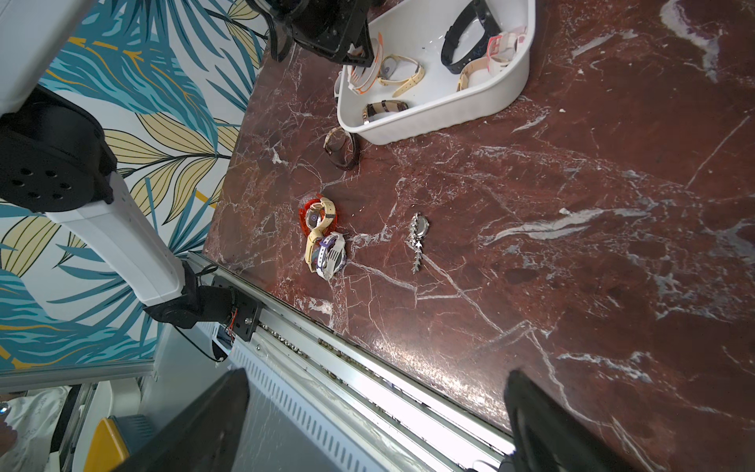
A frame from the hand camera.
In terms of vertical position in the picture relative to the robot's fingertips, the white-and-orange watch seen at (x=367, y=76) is further up.
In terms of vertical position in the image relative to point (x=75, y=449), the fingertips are further up.
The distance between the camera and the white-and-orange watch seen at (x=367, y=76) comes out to 15.4 inches.
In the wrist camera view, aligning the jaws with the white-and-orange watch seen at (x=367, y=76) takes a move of 0.3 inches to the left and 4.1 inches up.
